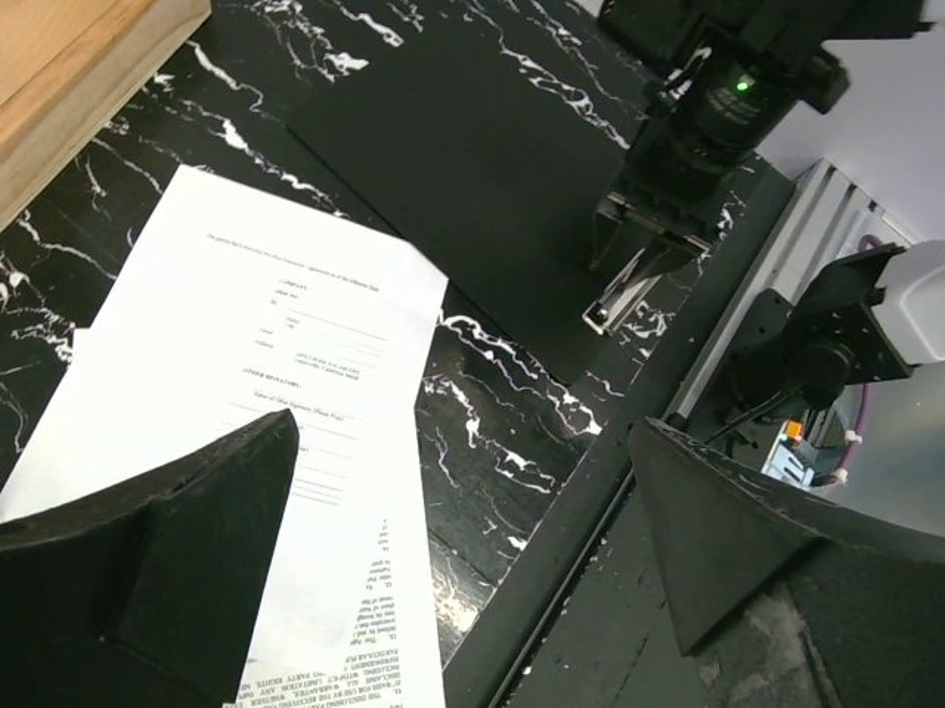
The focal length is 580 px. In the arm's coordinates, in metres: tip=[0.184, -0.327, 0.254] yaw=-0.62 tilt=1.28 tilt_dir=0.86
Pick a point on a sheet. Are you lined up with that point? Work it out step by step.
Sheet: at (254, 303)
Going straight down, the gripper lands at: (362, 530)
Error right in the image ≈ -0.087 m
Error up in the image ≈ 0.146 m
Image right, in the arm's axes = (cos(yaw), sin(yaw)) = (cos(-0.62), sin(-0.62)) = (0.814, -0.581)
Image up, in the arm's axes = (-sin(yaw), cos(yaw)) = (0.581, 0.814)
Move = error right * image right + error up * image up = -0.087 * (0.814, -0.581) + 0.146 * (0.581, 0.814) = (0.014, 0.169) m
New position = tip + move = (0.184, -0.327) + (0.014, 0.169) = (0.198, -0.158) m
Distance to move = sqrt(0.014^2 + 0.169^2) = 0.170 m
Lined up (within 0.02 m)? 0.170 >= 0.02, so no
